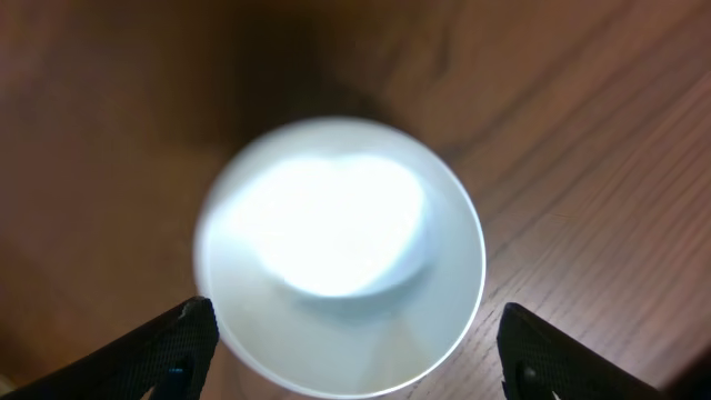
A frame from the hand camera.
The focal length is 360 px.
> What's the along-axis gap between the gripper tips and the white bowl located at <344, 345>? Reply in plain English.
To be level with the white bowl located at <344, 345>, the gripper must still advance 62 mm.
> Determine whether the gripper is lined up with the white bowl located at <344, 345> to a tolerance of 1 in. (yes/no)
no
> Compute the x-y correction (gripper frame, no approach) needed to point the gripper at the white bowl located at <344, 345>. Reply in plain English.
The in-plane displacement from the gripper axis to the white bowl located at <344, 345> amounts to 4 mm left and 70 mm down.
